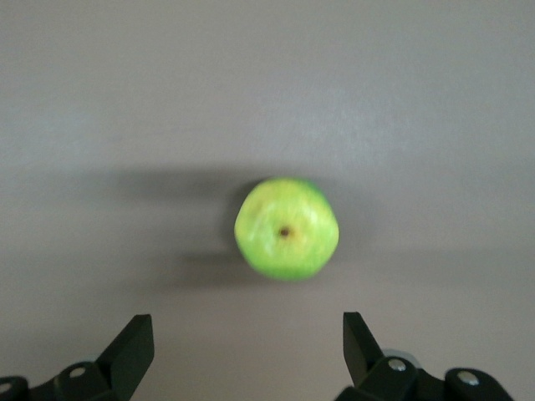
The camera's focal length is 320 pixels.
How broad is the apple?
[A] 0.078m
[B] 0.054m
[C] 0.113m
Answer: [A]
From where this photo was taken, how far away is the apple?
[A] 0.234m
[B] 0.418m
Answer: [A]
